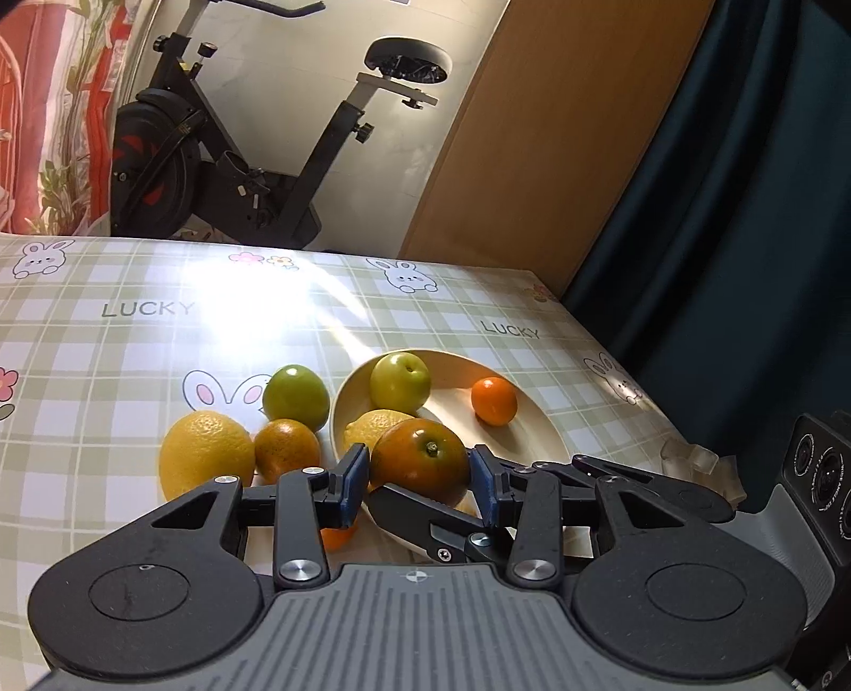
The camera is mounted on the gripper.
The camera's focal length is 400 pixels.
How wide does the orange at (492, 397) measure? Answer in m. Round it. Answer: 0.04 m.
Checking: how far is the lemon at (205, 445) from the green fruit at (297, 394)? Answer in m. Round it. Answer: 0.08 m.
